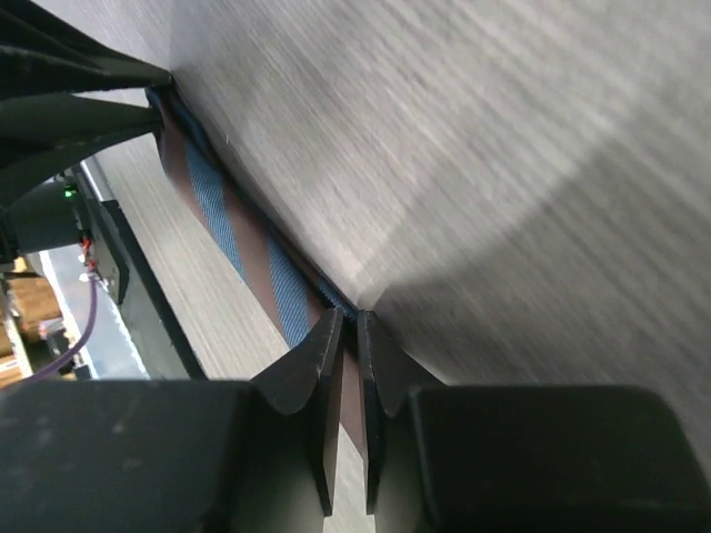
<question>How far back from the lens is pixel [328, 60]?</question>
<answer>13.3 centimetres.</answer>
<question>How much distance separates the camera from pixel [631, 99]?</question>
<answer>7.9 centimetres.</answer>
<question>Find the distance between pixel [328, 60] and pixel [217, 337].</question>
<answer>18.7 centimetres.</answer>
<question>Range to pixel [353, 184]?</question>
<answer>13.9 centimetres.</answer>
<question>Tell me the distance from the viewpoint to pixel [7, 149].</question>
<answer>16.1 centimetres.</answer>
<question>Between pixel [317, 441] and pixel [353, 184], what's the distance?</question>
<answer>8.2 centimetres.</answer>
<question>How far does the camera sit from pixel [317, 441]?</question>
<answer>8.3 centimetres.</answer>
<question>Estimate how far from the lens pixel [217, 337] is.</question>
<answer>26.6 centimetres.</answer>
